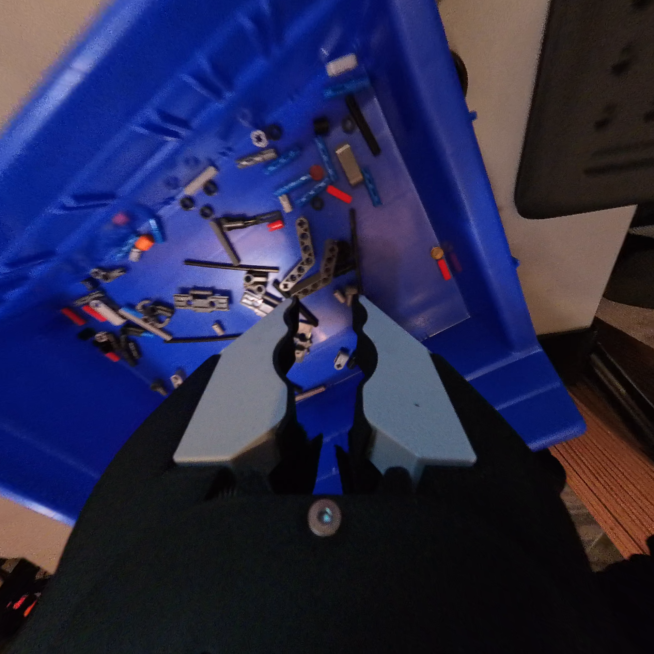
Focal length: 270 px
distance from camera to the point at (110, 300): 8 in
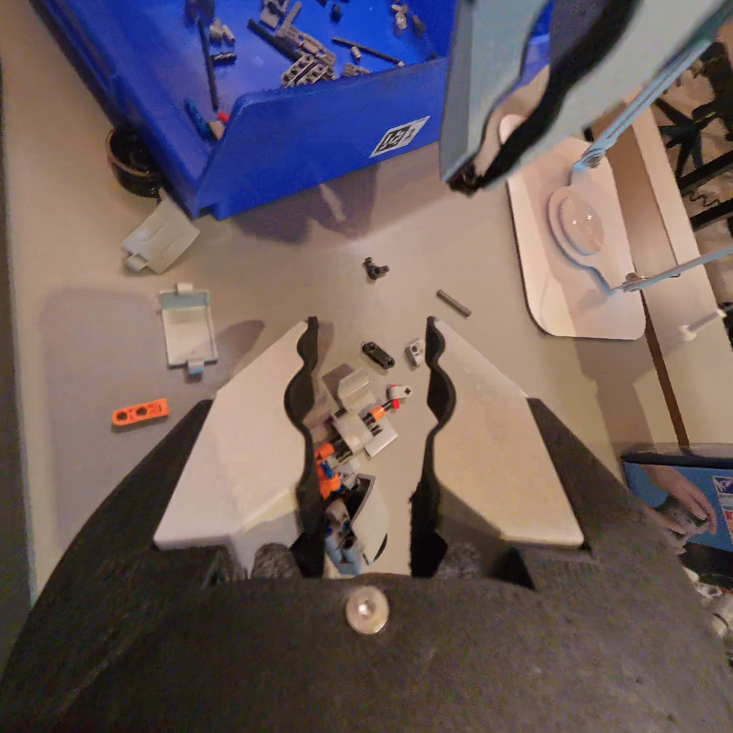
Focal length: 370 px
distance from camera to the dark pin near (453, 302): 11 in
